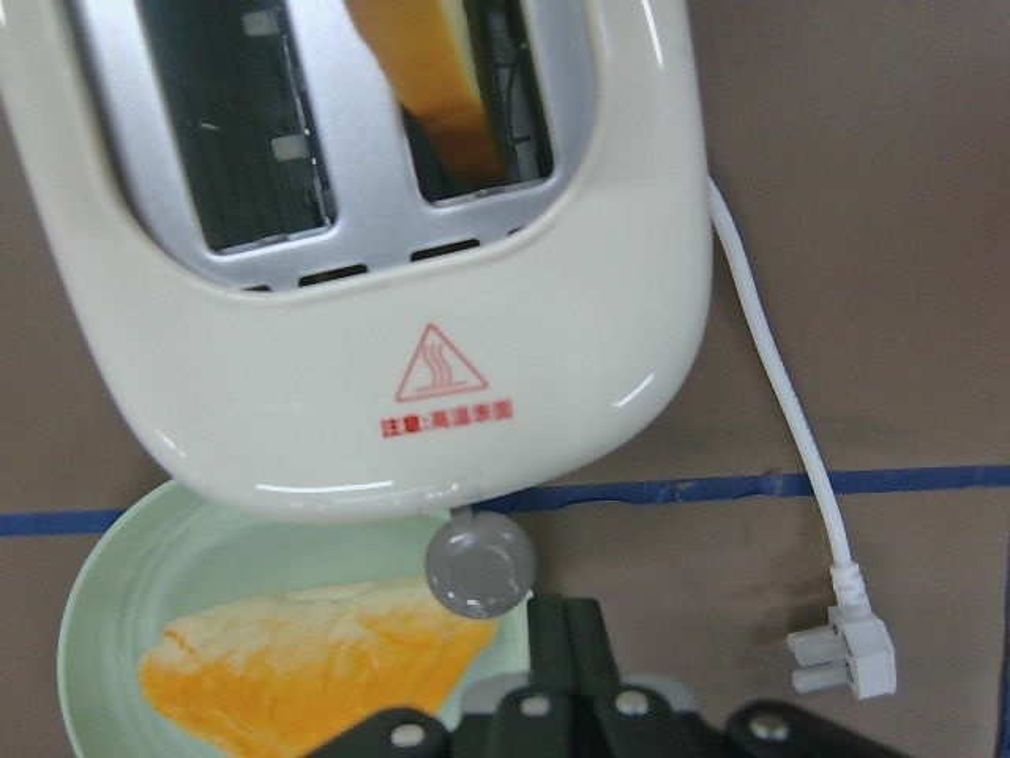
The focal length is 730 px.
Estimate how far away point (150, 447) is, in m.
0.145
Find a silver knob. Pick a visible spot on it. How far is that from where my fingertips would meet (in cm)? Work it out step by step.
Where the fingertips would meet: pixel (563, 648), depth ≈ 16.0 cm
Silver knob: pixel (477, 570), depth ≈ 16.0 cm
Forward = object depth − fingertip depth = 16.0 − 16.0 = 0.0 cm
Right of the fingertips ≈ -1.9 cm
Down from the fingertips ≈ -1.7 cm
Distance = √(forward² + right² + down²) = √(0.0² + (-1.9)² + (-1.7)²) = 2.5 cm
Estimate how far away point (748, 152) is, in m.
0.284
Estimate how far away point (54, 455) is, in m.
0.299
